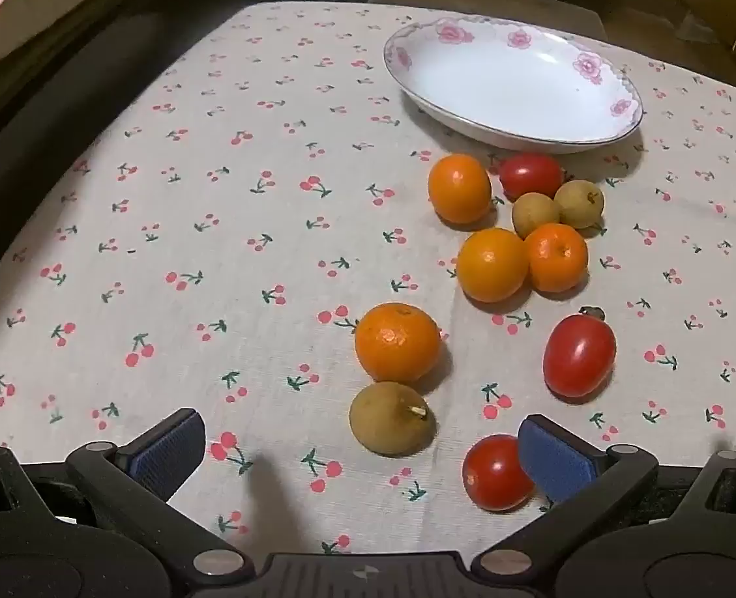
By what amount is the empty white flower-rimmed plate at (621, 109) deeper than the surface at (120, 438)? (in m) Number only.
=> 0.111
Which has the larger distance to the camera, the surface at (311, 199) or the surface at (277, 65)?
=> surface at (277, 65)
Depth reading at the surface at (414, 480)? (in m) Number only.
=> 0.179
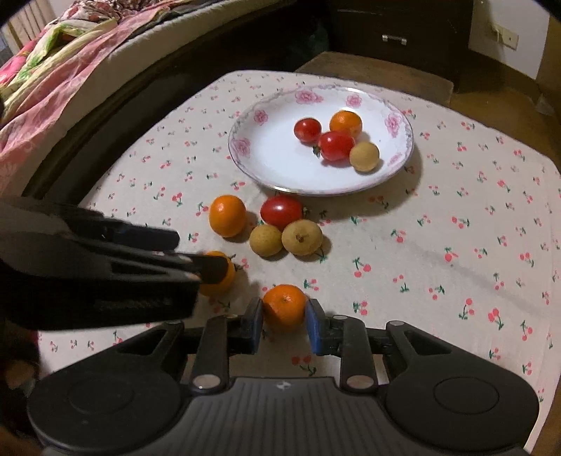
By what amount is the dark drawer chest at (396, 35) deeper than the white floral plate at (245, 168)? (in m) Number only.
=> 0.439
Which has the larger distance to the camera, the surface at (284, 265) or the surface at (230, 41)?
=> surface at (230, 41)
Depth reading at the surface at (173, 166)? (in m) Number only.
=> 0.292
